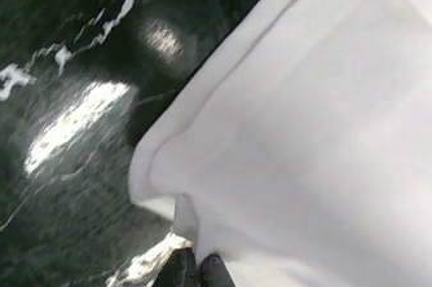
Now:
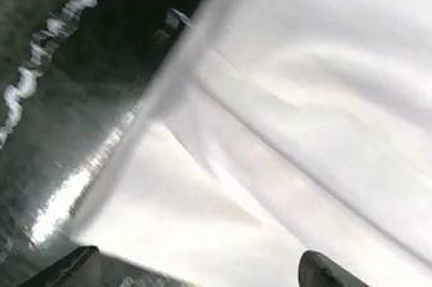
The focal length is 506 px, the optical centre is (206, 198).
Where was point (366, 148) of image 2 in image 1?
out of view
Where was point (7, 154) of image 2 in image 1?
[104, 51]
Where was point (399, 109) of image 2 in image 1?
out of view
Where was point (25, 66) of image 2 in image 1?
out of view
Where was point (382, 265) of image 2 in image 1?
out of view
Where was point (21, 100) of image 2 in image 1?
out of view
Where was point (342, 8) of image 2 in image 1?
out of view
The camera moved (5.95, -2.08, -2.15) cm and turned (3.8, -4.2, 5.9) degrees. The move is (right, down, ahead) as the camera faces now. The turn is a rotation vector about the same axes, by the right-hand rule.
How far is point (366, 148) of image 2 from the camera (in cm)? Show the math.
Same point in image 1: out of view, so can't triangulate
Depth ≈ 25.0 cm
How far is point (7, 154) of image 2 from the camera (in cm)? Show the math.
Same point in image 1: (104, 51)
Lens distortion: small
Corrected for the turn = (104, 51) rotated by (-3.8, 4.2, -5.9) degrees = (131, 97)
Disparity in x = 131 - 7 = 124 px
Pixels from centre = 131 - 206 = -75 px
Depth = (focal length × move right - pixels from centre × move ahead) / disparity = (506 × 5.95 - (-75) × (-2.15)) / 124 = (3010.7 - 161.25) / 124 = 2849.45 / 124 = 23.0 cm
